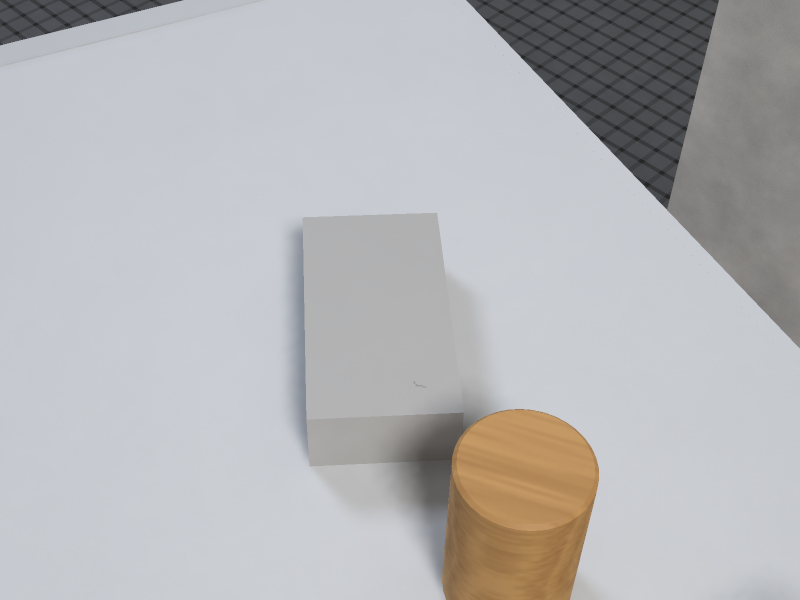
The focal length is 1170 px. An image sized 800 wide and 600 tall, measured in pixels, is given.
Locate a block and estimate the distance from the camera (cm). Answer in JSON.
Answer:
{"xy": [378, 341], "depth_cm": 23.8}

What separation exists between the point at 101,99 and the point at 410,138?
0.084 m

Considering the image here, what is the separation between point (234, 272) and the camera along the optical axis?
27.2 cm

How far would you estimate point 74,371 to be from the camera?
25.1cm

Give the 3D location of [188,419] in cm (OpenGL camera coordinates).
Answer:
(-4.4, -2.5, -24.3)

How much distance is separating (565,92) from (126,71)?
1.998 metres

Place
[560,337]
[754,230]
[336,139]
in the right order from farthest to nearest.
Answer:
[754,230], [336,139], [560,337]

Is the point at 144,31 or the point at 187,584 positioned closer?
the point at 187,584

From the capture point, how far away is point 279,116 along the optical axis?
12.27 inches

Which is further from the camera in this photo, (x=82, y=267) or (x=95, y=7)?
(x=95, y=7)

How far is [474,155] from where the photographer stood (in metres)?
0.302

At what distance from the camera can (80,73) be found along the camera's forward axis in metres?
0.323

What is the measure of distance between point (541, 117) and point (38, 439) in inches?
6.08

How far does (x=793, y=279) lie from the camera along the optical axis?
86.3cm

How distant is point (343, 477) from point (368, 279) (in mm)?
43

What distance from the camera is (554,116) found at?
31.4 centimetres

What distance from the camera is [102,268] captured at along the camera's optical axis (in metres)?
0.272

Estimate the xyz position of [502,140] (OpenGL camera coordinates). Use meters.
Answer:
(0.027, 0.042, -0.306)
